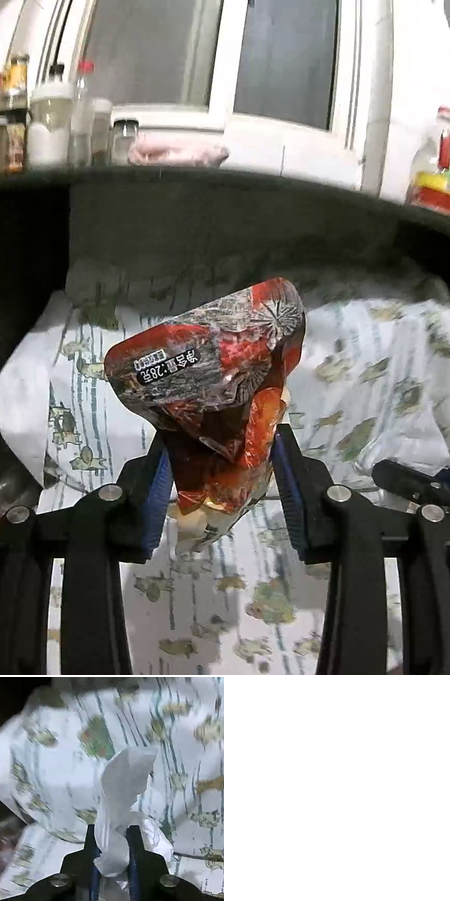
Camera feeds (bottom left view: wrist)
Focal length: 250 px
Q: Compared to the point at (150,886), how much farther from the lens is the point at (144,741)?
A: by 0.283m
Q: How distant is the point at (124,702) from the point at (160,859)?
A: About 0.297m, straight-line.
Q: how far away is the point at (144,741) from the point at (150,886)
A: Estimated: 0.304m.
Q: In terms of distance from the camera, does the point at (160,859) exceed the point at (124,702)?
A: No
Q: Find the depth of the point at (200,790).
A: 0.286m, roughly.
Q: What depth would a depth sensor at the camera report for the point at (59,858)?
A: The camera is 0.486m from the point at (59,858).
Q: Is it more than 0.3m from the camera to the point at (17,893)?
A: Yes
